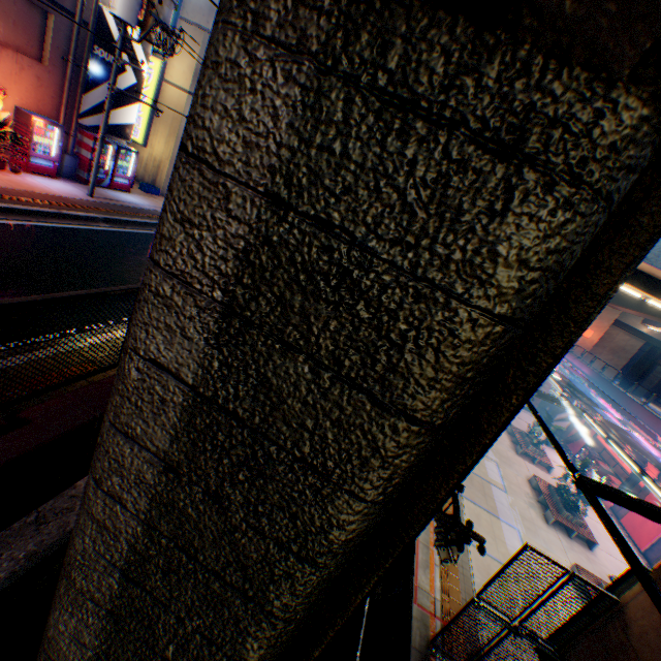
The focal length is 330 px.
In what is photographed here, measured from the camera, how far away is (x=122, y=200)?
49.8ft

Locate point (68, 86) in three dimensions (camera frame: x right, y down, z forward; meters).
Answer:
(-10.13, -9.45, 12.78)

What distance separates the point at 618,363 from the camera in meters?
42.3

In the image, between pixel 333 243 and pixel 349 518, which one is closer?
pixel 333 243

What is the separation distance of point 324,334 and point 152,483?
113 centimetres

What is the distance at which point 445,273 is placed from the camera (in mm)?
967

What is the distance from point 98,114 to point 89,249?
8.78m

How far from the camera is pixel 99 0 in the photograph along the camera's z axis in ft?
40.2

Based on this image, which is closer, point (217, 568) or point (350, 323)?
point (350, 323)

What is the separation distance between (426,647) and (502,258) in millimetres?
13682

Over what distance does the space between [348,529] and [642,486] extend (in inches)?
1232

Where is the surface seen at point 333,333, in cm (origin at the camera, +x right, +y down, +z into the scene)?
(1, 1, 111)

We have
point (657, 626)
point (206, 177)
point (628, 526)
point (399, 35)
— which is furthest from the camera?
point (628, 526)

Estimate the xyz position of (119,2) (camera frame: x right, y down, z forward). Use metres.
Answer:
(-6.69, -10.39, 10.47)

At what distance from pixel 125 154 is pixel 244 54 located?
19182mm

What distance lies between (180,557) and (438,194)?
1894 millimetres

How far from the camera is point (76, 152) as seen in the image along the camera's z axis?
47.5 ft

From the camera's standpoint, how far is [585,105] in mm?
797

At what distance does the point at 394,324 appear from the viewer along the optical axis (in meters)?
1.04

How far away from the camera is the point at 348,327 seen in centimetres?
109

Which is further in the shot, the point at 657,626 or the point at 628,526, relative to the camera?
the point at 628,526

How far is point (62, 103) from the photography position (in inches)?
519

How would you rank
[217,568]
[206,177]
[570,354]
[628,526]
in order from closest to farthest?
[206,177] < [217,568] < [628,526] < [570,354]
